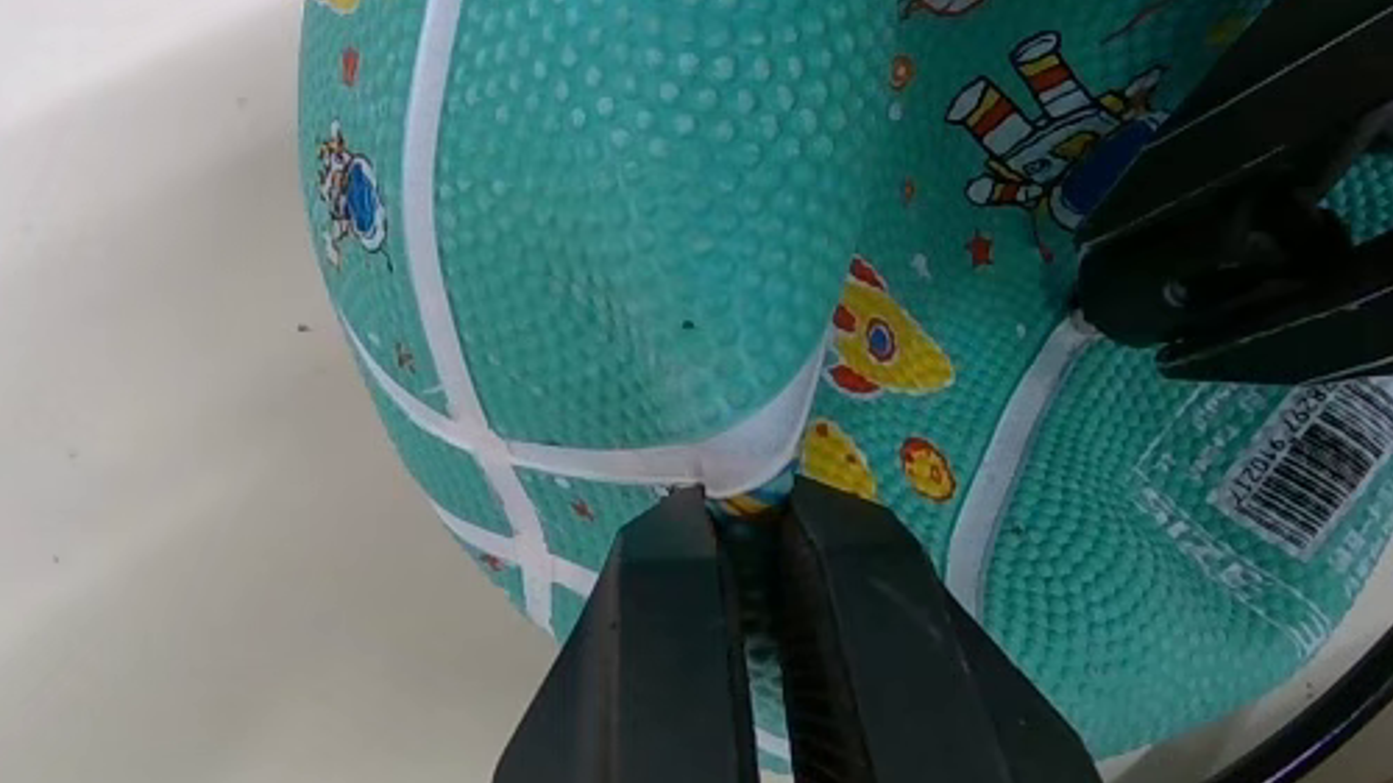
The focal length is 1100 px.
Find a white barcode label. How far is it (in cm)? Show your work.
Pixel: (1327, 438)
Edges: (1276, 413), (1366, 483)
Apparent span = √((1366 - 1276)² + (483 - 413)²) = 114 px
True span ≈ 1.4 cm
Depth = focal length · true span / apparent span = 1100 · 1.4 / 114 = 13.5 cm
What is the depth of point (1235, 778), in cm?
18.6
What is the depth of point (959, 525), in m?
0.132
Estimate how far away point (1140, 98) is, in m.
0.138
